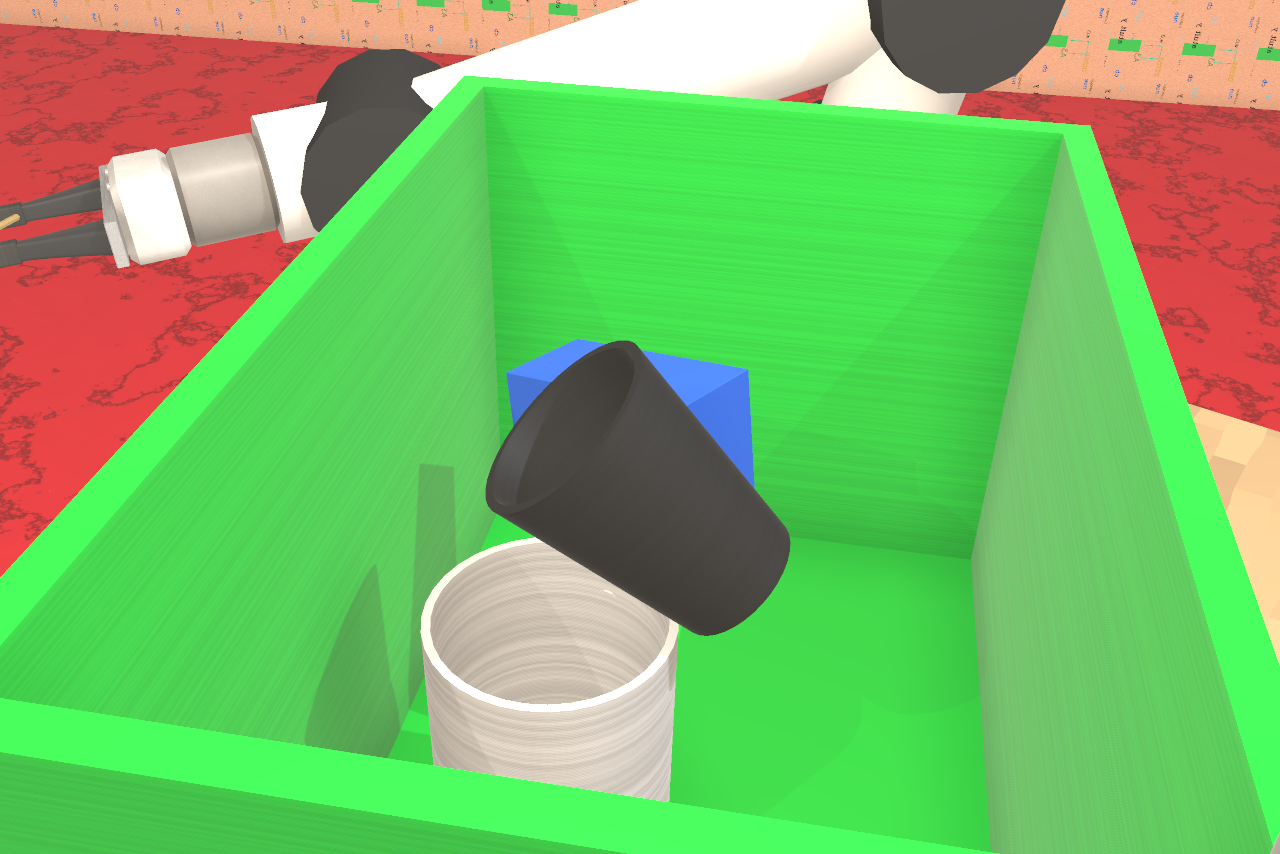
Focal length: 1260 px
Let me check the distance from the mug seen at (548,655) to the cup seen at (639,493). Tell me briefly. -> I get 5.4 in.
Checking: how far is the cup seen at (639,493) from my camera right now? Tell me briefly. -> It's 14.0 in away.
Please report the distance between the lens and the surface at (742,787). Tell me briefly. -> Close to 19.6 in.
